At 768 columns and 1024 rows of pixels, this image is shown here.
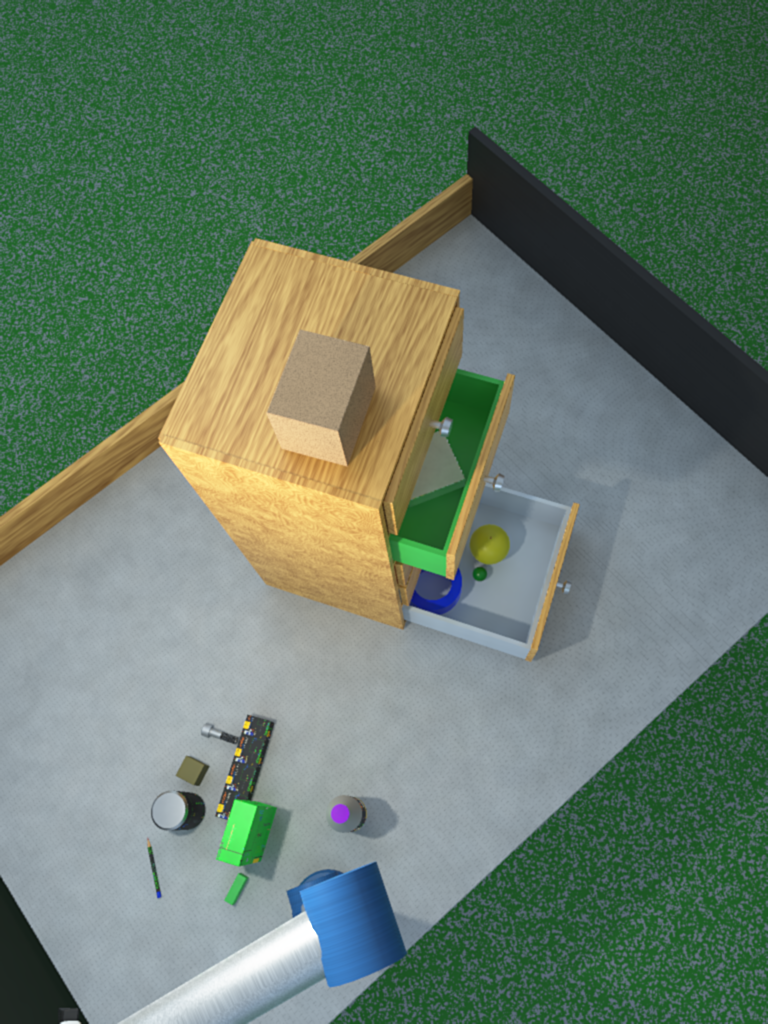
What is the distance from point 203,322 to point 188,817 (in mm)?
1732

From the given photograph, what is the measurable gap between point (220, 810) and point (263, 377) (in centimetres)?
85.7

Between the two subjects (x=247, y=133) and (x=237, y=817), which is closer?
(x=237, y=817)

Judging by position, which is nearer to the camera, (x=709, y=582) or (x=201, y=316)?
(x=709, y=582)

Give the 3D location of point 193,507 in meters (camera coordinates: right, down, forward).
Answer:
(-0.405, -0.010, 1.774)

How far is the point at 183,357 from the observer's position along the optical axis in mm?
2685

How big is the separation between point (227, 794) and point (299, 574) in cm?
43.0

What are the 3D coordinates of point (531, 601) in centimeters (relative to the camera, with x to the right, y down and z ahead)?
(29.1, 17.6, 164.3)

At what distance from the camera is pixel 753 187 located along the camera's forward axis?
9.077ft

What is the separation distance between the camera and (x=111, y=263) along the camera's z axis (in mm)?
2831

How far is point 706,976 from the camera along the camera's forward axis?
1.996 metres

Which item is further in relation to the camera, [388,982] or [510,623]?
[388,982]

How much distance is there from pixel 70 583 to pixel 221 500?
0.684 metres

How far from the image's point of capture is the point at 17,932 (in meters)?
1.721

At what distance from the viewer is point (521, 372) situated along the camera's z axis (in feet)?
6.017

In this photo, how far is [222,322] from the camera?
1115 millimetres

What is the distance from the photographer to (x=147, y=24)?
320.9 centimetres
